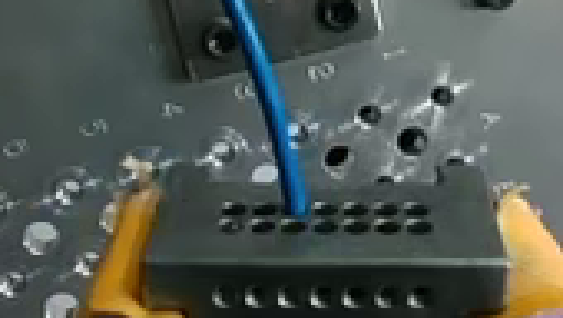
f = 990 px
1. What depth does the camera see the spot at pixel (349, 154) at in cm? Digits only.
26.2
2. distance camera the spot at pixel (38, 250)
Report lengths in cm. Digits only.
25.9
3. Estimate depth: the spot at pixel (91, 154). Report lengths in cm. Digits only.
25.4
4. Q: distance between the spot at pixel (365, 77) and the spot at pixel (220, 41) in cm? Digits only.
4.0
